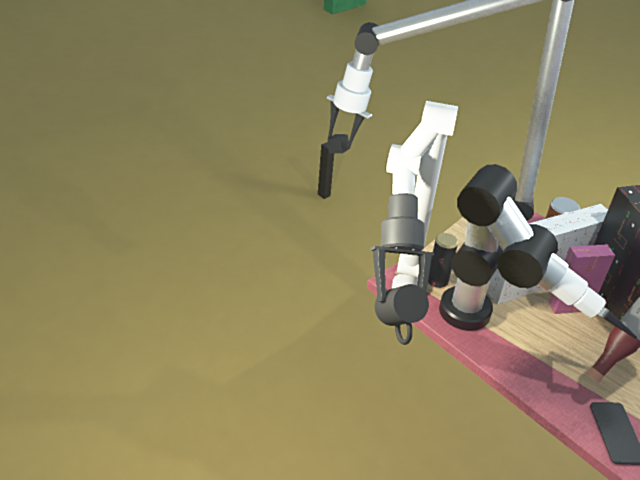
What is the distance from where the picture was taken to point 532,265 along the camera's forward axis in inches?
53.41

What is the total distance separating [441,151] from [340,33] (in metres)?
3.167

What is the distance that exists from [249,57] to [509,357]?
2.855 meters

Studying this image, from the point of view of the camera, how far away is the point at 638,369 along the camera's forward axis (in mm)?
1536

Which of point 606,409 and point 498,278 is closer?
point 606,409

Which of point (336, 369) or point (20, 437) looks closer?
point (20, 437)

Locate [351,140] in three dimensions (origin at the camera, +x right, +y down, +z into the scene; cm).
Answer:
(7.9, -25.0, 177.7)

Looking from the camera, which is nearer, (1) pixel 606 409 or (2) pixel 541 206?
(1) pixel 606 409

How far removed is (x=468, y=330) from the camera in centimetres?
158.6

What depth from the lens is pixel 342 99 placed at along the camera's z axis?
169.9 cm

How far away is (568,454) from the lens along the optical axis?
6.885 ft

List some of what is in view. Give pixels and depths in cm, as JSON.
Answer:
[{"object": "can", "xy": [442, 260], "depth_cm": 163.3}, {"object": "bottle", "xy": [618, 344], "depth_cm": 140.4}]

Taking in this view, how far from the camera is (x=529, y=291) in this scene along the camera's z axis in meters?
1.689

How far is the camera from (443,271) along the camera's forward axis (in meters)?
1.654

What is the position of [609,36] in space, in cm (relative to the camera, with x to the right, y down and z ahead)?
(184.3, -129.5, 450.7)

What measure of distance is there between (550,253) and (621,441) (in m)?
0.391

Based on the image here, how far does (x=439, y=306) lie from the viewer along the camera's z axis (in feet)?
5.350

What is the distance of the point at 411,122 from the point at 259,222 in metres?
1.103
